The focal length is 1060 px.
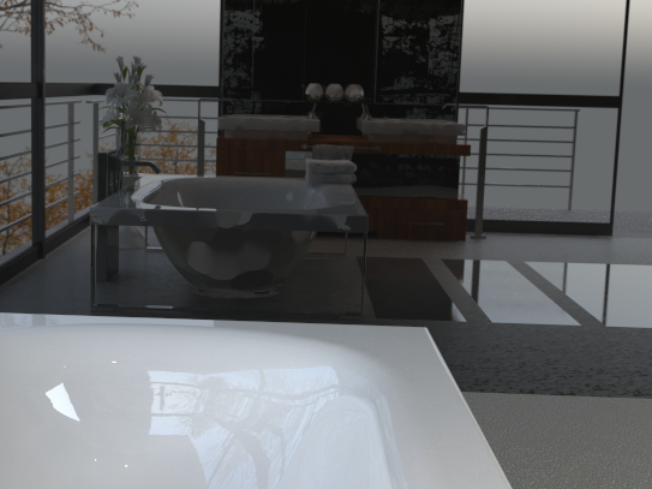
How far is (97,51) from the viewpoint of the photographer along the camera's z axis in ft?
12.3

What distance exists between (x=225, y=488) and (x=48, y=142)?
1812 mm

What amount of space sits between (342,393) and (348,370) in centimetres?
6

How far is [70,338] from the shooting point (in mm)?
2549

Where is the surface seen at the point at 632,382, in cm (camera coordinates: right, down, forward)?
(112, 51, 399)

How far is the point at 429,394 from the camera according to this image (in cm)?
214

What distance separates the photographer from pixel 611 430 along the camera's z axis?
11.8 feet

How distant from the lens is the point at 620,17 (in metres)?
3.79

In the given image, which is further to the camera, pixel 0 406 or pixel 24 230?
pixel 24 230

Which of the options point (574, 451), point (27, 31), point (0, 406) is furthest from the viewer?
point (27, 31)

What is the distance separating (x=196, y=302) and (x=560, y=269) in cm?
133

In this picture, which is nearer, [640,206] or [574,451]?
[574,451]

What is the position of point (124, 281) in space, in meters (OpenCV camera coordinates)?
(-0.74, 0.14, 3.89)

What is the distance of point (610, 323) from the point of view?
3.96 meters

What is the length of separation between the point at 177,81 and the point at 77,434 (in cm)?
166

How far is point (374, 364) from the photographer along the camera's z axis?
7.74 ft

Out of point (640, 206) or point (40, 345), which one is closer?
point (40, 345)

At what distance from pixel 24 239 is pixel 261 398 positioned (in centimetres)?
170

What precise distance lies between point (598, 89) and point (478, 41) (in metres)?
0.46

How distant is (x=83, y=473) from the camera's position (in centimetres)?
246

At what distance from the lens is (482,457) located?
5.86 ft

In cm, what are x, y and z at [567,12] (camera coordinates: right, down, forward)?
(84, -81, 379)

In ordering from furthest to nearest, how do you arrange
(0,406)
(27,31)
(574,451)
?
(27,31) > (574,451) > (0,406)
